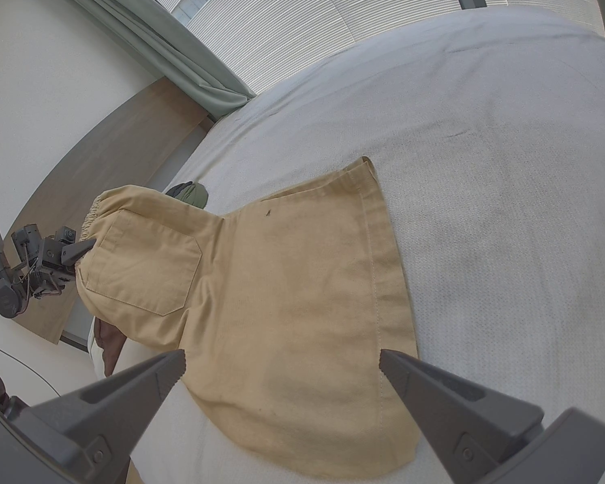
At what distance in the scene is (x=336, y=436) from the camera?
0.332ft

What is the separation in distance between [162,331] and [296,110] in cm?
53.4

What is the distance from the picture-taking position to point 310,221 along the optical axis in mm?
225

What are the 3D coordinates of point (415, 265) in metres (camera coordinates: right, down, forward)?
(0.081, 0.016, 0.141)

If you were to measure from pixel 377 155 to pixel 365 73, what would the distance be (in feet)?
1.145

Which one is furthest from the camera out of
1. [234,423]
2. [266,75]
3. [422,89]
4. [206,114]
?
[206,114]

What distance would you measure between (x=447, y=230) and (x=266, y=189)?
0.250 m

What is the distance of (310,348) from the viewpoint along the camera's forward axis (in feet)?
0.484

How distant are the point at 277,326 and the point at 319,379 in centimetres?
6.0

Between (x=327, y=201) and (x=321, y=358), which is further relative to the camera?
(x=327, y=201)

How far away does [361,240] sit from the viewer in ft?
0.583

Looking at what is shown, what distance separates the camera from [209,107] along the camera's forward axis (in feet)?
3.491

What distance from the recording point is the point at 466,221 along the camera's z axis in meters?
0.134

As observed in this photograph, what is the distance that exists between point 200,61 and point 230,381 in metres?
1.415

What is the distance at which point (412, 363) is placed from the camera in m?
0.071

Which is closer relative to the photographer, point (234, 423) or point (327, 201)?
point (234, 423)

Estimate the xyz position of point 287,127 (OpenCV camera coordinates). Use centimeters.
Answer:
(-3.0, -25.3, 43.1)

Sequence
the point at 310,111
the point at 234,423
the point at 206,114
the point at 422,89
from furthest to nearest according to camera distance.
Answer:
1. the point at 206,114
2. the point at 310,111
3. the point at 422,89
4. the point at 234,423

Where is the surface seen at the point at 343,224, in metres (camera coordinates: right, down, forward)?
(0.039, -0.017, 0.198)

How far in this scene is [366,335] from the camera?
133 mm

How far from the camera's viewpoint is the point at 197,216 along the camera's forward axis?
28.7 cm

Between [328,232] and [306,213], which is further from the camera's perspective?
[306,213]

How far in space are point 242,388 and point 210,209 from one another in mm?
347
